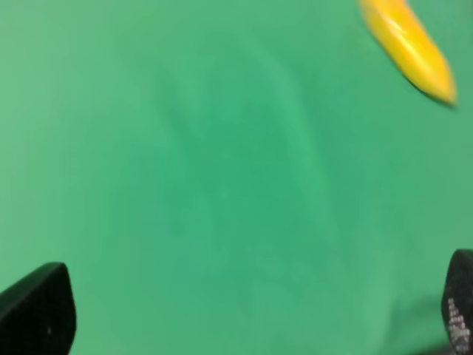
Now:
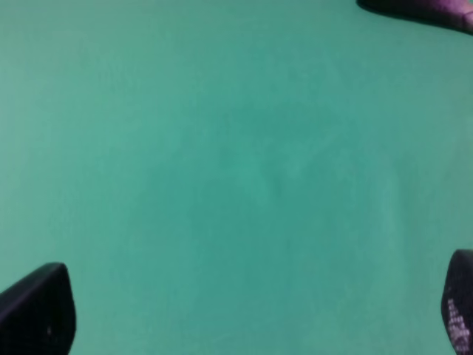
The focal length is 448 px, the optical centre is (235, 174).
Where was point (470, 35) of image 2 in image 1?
out of view
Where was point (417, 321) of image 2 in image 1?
[316, 225]
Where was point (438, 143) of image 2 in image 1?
[298, 38]
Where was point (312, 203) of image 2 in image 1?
[190, 141]
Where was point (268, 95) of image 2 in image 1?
[110, 31]
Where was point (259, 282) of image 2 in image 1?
[156, 242]
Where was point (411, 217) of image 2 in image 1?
[289, 125]
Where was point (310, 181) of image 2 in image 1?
[181, 117]
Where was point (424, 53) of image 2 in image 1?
out of view
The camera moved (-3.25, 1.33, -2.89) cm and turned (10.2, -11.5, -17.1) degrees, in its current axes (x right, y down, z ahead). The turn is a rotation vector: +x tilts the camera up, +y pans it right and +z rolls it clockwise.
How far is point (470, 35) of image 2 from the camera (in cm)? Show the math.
In image 1: out of view, so can't triangulate
Depth by eye: about 57.0 cm
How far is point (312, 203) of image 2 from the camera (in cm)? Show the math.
In image 1: (190, 141)
Lens distortion: small
Corrected for the turn = (190, 141) rotated by (-10.2, 11.5, 17.1) degrees = (279, 222)
Disparity in x = 279 - 312 = -33 px
Pixels from centre = 279 - 235 = 44 px
Depth = (focal length * move right - pixels from centre * move ahead) / disparity = (448 * (-3.25) - 44 * (-2.89)) / (-33) = (-1456 - (-127.16)) / (-33) = -1328.84 / (-33) = 40.3 cm
